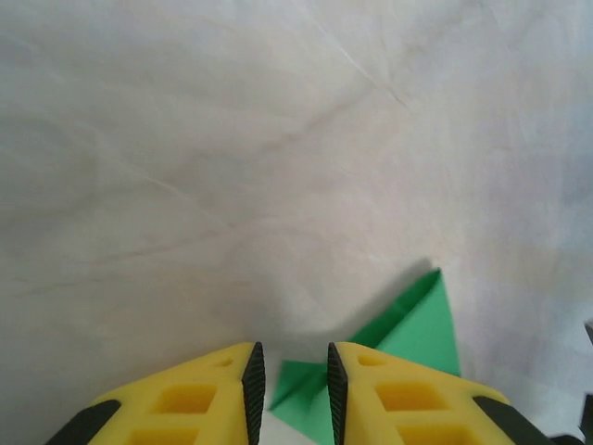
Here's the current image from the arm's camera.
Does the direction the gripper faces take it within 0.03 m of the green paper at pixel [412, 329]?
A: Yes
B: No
B
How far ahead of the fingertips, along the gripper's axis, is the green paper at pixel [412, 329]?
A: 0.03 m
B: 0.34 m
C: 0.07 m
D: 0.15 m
A
